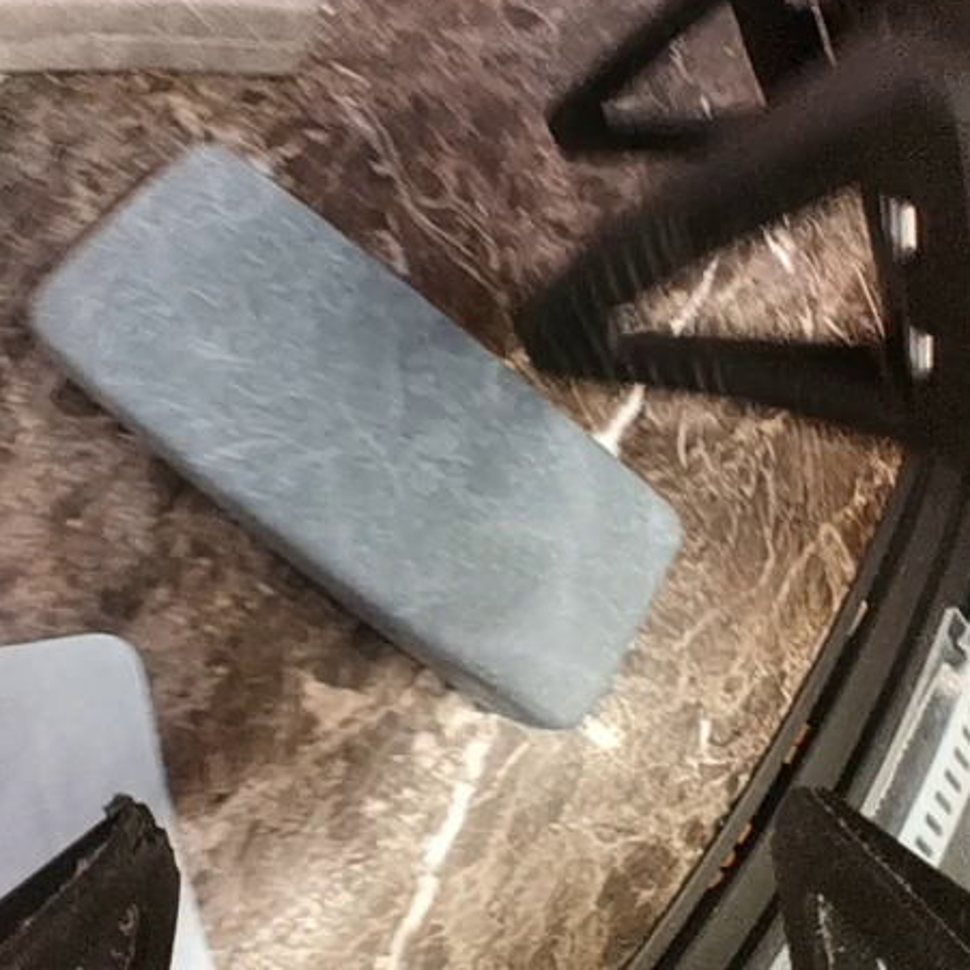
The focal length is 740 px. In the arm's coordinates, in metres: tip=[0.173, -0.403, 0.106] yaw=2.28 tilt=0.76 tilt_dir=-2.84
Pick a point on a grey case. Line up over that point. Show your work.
Grey case: at (291, 377)
Spot straight below the gripper: (352, 763)
Gap right in the image ~ -0.022 m
Gap up in the image ~ 0.087 m
Image right, in the arm's axes = (cos(yaw), sin(yaw)) = (cos(2.28), sin(2.28)) = (-0.651, 0.759)
Image up, in the arm's axes = (-sin(yaw), cos(yaw)) = (-0.759, -0.651)
Move = gap right * image right + gap up * image up = -0.022 * (-0.651, 0.759) + 0.087 * (-0.759, -0.651) = (-0.052, -0.073) m
New position = tip + move = (0.173, -0.403) + (-0.052, -0.073) = (0.121, -0.476) m
Length of the move = sqrt((-0.052)**2 + (-0.073)**2) = 0.090 m
Lined up to begin with (within 0.02 m)? 0.090 >= 0.02, so no
